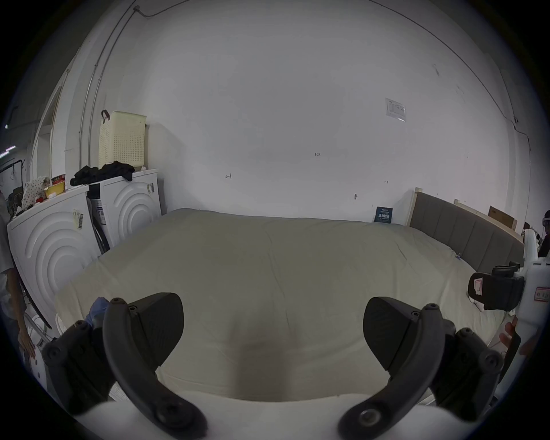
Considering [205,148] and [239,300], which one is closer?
[239,300]

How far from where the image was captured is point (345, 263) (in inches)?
24.28

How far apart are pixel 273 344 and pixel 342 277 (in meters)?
0.351

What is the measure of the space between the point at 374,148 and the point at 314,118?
0.509 m

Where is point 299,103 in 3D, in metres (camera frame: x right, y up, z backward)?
(0.170, 0.832, -0.950)

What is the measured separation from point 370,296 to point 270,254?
16.43 inches

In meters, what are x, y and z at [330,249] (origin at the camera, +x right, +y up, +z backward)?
(0.256, -0.135, -0.719)

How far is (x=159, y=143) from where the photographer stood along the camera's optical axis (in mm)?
1075

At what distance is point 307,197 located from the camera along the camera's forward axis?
46.00 inches

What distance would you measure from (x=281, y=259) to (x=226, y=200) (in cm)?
77.0

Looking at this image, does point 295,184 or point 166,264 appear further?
point 295,184

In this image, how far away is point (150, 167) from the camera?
3.775 feet

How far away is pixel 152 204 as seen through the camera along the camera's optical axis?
1019 mm

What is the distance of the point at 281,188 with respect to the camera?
115.9 centimetres

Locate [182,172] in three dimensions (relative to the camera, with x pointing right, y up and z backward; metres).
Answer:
(-0.764, 0.399, -1.153)

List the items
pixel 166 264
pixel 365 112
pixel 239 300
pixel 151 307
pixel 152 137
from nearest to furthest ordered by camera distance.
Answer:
pixel 151 307 < pixel 239 300 < pixel 166 264 < pixel 365 112 < pixel 152 137

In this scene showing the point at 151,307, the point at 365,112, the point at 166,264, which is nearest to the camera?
the point at 151,307

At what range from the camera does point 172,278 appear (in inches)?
18.37

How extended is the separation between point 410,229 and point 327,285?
103.3 cm

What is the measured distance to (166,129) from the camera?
1.033m

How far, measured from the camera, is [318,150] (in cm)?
105.8

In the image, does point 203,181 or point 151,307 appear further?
point 203,181

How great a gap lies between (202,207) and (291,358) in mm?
1226
